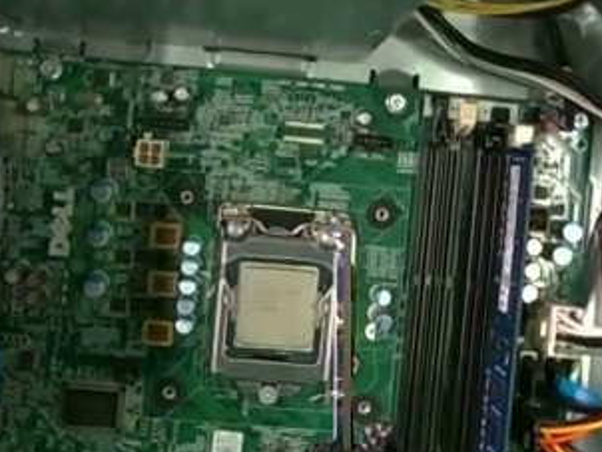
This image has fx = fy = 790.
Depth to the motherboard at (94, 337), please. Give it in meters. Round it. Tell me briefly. The range from the camera to the motherboard at (94, 337) is 0.30 meters.
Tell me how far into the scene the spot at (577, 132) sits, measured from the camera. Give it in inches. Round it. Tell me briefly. The camera is separated from the spot at (577, 132) by 12 inches.
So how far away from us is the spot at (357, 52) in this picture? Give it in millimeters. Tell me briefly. Along the camera's viewing axis, the spot at (357, 52) is 280 millimeters out.
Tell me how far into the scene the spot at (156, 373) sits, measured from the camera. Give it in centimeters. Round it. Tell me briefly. The z-distance from the camera to the spot at (156, 373) is 31 centimeters.
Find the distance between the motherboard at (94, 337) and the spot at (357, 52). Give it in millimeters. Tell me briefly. The distance separating the motherboard at (94, 337) and the spot at (357, 52) is roughly 146 millimeters.
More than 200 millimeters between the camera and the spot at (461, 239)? Yes.
